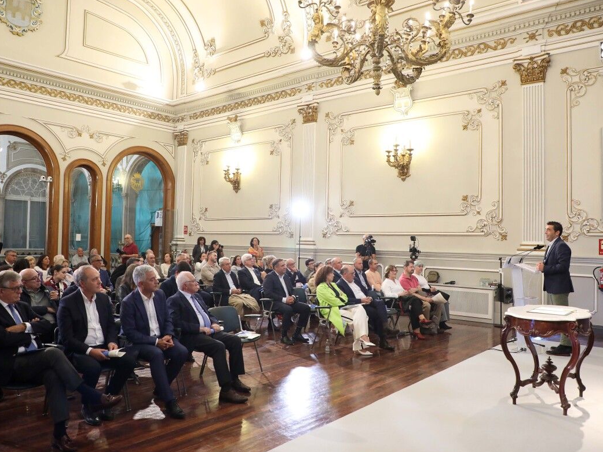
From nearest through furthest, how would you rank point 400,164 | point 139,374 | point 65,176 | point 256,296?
point 139,374 → point 256,296 → point 400,164 → point 65,176

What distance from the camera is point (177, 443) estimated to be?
3.11 m

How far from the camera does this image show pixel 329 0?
5.04 m

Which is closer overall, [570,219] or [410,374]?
[410,374]

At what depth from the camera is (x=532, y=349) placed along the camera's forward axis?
160 inches

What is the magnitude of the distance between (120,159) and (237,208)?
120 inches

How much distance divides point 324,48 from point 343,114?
1424mm

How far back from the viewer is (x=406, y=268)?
6.89m

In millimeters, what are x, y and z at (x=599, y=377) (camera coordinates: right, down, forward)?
(2806, 1422, 4594)

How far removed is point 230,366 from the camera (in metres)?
4.16

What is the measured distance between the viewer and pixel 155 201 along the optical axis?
1553 cm

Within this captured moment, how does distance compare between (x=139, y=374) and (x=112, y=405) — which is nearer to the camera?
(x=112, y=405)

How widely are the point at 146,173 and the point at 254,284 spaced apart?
10.2 metres

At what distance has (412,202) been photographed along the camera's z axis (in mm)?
8433

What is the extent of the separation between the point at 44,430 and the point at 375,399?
2420 millimetres

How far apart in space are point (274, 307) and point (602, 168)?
4817 mm

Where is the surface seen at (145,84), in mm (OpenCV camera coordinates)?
(-3780, -3418, 11886)

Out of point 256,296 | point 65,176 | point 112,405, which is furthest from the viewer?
point 65,176

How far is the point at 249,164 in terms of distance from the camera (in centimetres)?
1102

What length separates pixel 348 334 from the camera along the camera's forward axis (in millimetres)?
6765

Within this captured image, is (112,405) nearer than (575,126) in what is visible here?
Yes

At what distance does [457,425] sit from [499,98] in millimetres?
5729

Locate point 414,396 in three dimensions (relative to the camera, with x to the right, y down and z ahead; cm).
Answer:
(94, 141, 406)
